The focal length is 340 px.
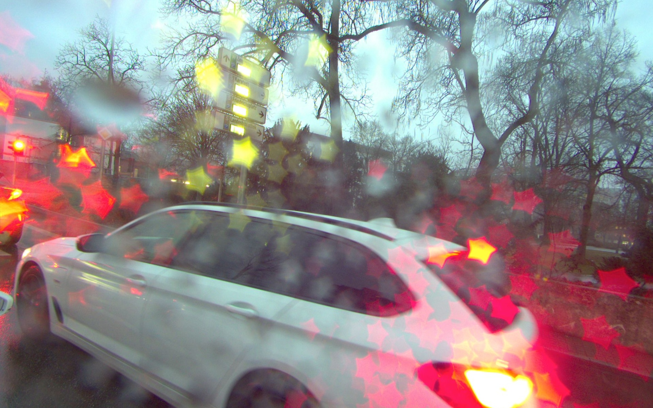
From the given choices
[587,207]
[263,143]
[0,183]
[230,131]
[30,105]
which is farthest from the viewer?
[587,207]

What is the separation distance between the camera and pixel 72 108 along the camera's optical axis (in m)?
13.2

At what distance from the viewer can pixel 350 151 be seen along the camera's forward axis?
4121 cm

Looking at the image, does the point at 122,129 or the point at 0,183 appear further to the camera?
the point at 122,129

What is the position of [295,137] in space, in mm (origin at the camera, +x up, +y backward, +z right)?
(7174, -33184, -3263)

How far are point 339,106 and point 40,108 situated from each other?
616 inches

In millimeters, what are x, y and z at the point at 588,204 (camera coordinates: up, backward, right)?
(476, -18513, 14346)

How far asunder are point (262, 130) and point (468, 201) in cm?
645

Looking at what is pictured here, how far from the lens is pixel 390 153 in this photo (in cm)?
4386

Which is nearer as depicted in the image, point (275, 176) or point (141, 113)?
point (141, 113)

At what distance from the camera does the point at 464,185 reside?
26.2 feet

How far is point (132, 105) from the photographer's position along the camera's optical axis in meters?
17.5

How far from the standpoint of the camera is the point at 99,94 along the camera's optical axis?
1351 centimetres

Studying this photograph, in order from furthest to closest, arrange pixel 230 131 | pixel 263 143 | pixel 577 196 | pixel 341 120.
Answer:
pixel 577 196, pixel 263 143, pixel 230 131, pixel 341 120

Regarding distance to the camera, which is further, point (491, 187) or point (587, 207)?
point (587, 207)

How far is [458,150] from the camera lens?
11.2m

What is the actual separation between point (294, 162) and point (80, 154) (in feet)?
65.1

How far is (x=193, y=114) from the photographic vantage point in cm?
917

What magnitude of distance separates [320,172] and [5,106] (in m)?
29.5

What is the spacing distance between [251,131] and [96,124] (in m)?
7.93

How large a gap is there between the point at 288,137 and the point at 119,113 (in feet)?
60.3

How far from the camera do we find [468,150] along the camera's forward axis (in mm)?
10950

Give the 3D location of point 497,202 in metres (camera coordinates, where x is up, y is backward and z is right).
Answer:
(0.23, -7.53, 3.80)
